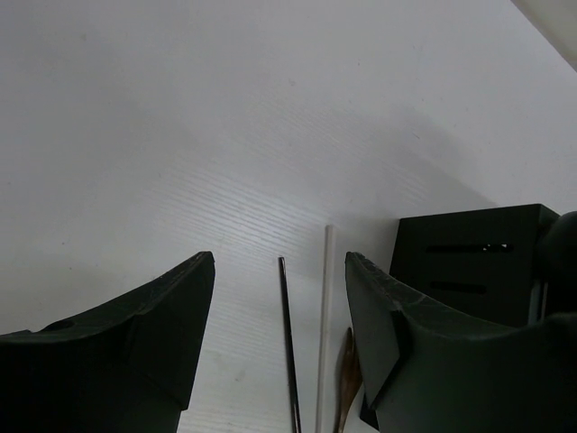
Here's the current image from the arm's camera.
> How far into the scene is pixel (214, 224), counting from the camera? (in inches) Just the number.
10.2
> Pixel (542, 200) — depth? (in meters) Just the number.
0.474
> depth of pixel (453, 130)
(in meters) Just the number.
0.397
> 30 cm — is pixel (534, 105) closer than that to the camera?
Nope.
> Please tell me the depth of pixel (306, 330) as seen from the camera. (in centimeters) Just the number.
28.9
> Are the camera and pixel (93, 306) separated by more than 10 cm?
Yep.
